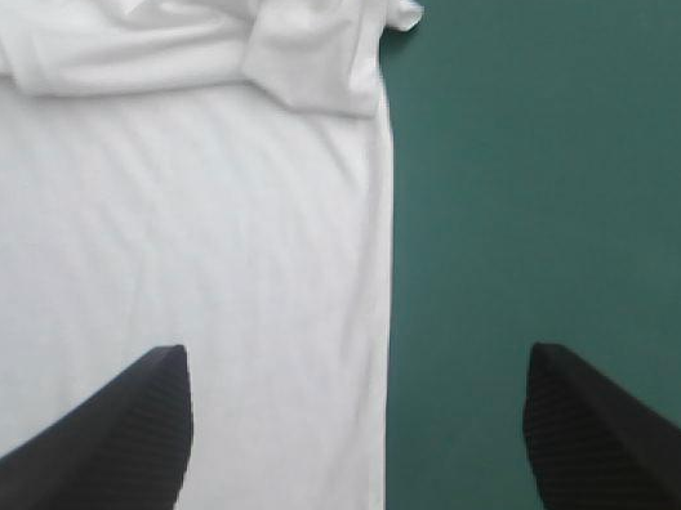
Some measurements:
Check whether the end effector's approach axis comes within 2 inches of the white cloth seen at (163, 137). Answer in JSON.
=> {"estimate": false}
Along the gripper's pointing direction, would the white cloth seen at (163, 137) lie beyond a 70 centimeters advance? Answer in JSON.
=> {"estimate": false}
